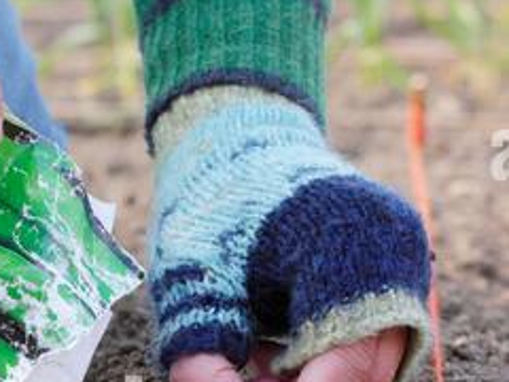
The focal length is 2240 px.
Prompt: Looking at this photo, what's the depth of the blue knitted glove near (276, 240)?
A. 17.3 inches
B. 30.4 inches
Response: B

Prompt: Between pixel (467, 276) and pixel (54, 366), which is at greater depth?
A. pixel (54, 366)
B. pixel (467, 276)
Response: B

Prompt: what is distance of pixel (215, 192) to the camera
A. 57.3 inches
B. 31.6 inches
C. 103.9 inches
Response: B

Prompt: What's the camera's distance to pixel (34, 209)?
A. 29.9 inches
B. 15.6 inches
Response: A

